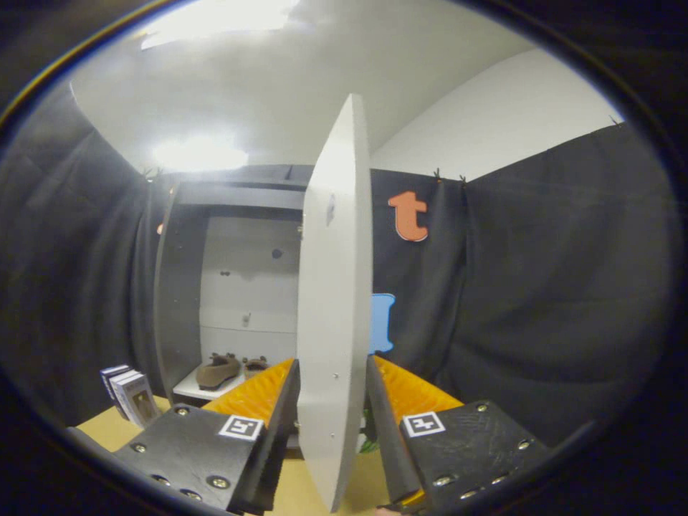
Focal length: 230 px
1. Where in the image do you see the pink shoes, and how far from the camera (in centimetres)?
I'd need a view that shows the pink shoes, and this one doesn't.
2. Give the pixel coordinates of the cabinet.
x=186, y=287
